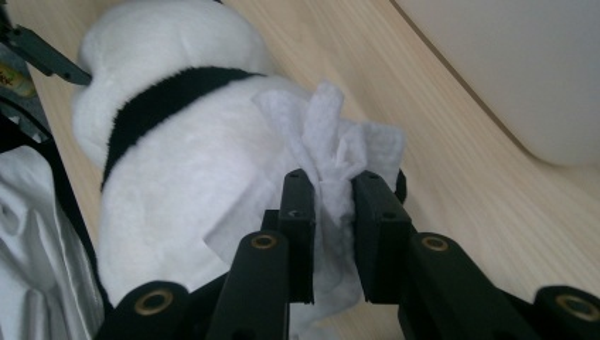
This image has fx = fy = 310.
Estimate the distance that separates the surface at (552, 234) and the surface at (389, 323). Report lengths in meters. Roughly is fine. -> 0.14 m.
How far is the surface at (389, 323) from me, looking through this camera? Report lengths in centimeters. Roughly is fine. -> 22 cm.
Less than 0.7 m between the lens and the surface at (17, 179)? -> Yes.
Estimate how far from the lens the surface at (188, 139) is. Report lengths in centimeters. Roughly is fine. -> 13 cm.
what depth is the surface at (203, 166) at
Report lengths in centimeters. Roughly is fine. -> 12 cm.
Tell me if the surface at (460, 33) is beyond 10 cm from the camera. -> Yes.
